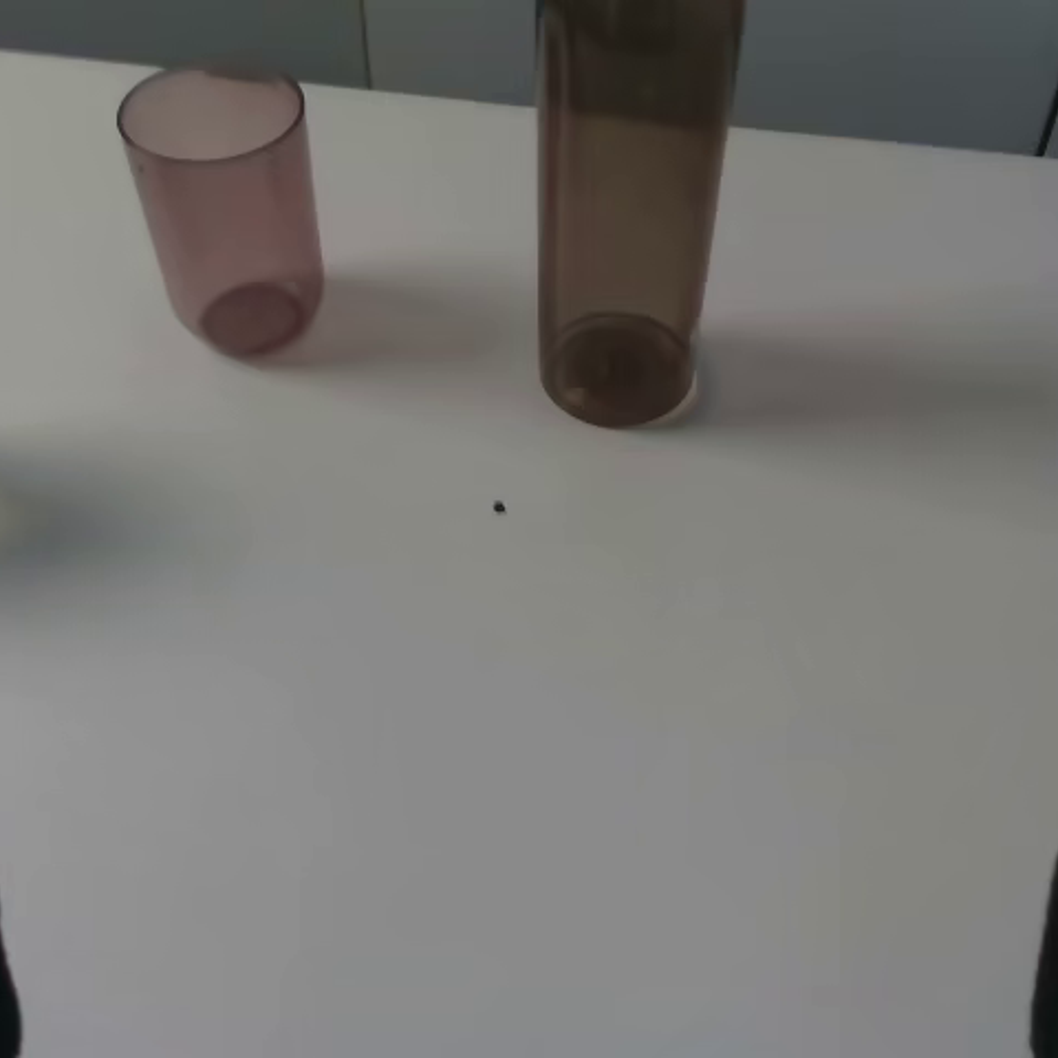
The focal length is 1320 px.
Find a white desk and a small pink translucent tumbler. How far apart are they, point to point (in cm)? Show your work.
White desk: at (697, 726), depth ≈ 40.2 cm
Small pink translucent tumbler: at (223, 210), depth ≈ 46.6 cm
Gap across the image ≈ 23.1 cm
Depth gap = 46.6 − 40.2 = 6.4 cm
Total distance = √(gap across the image² + depth gap²) = √(23.1² + 6.4²) = 24.0 cm
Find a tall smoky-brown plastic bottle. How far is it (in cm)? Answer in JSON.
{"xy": [627, 210], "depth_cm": 41.3}
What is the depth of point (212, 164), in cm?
45.1
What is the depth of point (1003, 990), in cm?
34.7
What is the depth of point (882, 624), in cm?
42.4
